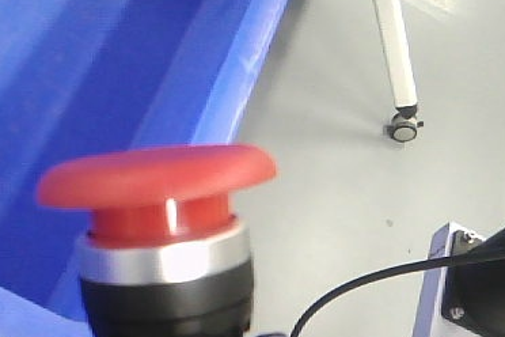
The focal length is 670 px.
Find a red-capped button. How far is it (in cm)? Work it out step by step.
Position in the image: (159, 196)
Edge pixels: (57, 207), (251, 186)
Size in the image = √((251 − 57)² + (207 − 186)²) = 195 px
Physical size ≈ 3.0 cm
Depth = focal length × physical size / size in the image = 670 × 3.0 / 195 = 10.3 cm
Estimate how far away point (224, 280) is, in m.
0.102
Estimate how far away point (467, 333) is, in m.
0.412
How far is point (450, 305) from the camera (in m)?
0.415
